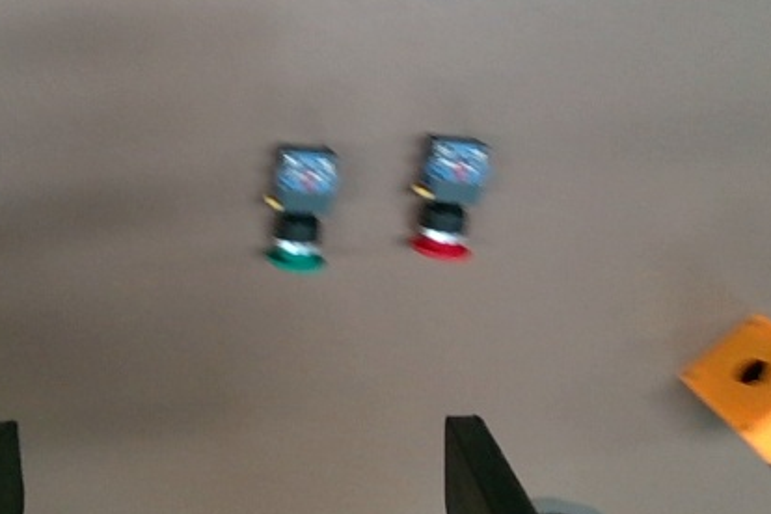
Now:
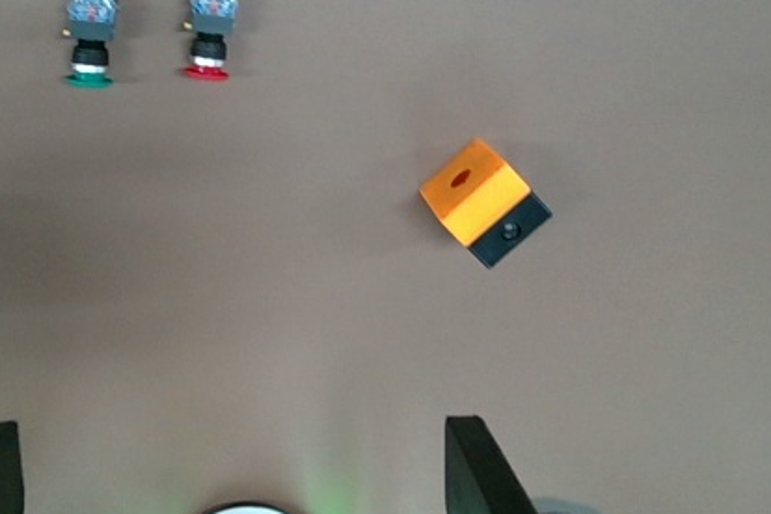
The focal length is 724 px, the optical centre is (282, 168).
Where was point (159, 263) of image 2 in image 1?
[358, 468]
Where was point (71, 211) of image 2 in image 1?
[257, 408]
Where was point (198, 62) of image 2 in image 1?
[431, 236]
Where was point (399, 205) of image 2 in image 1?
[652, 393]
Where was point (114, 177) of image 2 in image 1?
[312, 368]
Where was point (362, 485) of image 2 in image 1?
out of view
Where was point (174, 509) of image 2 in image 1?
out of view
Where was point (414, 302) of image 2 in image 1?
[665, 508]
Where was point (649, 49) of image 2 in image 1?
out of view
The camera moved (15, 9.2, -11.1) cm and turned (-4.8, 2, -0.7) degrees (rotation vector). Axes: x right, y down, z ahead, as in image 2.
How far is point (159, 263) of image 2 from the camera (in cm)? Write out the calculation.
Match in image 1: (358, 468)
Lens distortion: small
With the camera's turn undone = (358, 468) rotated by (4.8, -2, 0.7) degrees = (327, 399)
Parallax in x = 327 - 159 = 168 px
Pixels from centre = 327 - 282 = 45 px
Depth = (focal length × move right - pixels from centre × move ahead) / parallax = (724 × 15 - 45 × (-11.1)) / 168 = (10860 - (-499.5)) / 168 = 11359.5 / 168 = 67.6 cm
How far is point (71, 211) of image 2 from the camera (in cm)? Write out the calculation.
Match in image 1: (257, 408)
Lens distortion: small
With the camera's turn undone = (257, 408) rotated by (4.8, -2, 0.7) degrees = (230, 342)
Parallax in x = 230 - 71 = 159 px
Pixels from centre = 230 - 282 = -52 px
Depth = (focal length × move right - pixels from centre × move ahead) / parallax = (724 × 15 - (-52) × (-11.1)) / 159 = (10860 - 577.2) / 159 = 10282.8 / 159 = 64.7 cm
